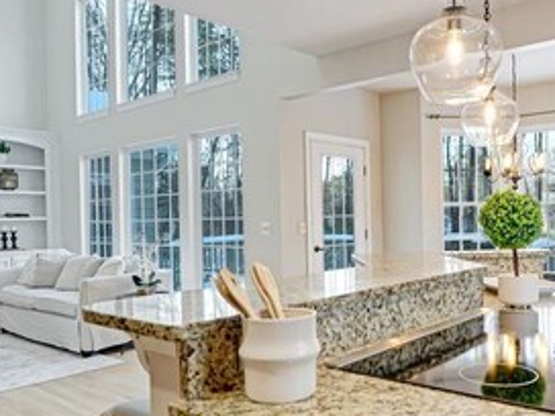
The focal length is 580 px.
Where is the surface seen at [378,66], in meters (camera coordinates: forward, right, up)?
(4.59, 0.83, 1.12)

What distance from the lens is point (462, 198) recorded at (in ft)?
20.8

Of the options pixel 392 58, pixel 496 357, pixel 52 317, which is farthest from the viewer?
pixel 52 317

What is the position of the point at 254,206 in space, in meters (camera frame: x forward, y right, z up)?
(5.99, -0.20, 0.00)

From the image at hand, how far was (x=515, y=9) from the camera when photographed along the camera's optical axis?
3.76 metres

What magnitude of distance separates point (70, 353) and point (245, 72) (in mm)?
3142

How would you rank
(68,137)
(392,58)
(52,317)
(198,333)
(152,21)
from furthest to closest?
(68,137) → (152,21) → (52,317) → (392,58) → (198,333)

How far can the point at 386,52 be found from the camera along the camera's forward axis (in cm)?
451

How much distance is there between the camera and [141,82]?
25.1ft

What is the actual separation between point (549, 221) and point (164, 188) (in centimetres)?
452

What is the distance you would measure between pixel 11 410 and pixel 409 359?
347 centimetres

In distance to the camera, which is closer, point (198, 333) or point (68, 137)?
point (198, 333)

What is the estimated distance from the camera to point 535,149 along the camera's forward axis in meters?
5.91

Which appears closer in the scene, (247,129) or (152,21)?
(247,129)

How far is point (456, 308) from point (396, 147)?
4778 mm

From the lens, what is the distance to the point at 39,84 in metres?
9.05

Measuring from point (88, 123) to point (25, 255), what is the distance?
1.95 meters

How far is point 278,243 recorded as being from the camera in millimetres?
5718

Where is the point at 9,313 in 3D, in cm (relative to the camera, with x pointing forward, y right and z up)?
(655, -274, -112)

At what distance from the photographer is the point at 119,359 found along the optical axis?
5305 mm

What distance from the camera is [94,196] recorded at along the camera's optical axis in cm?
858

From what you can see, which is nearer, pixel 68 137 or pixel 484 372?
pixel 484 372

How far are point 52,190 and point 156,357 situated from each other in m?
8.30
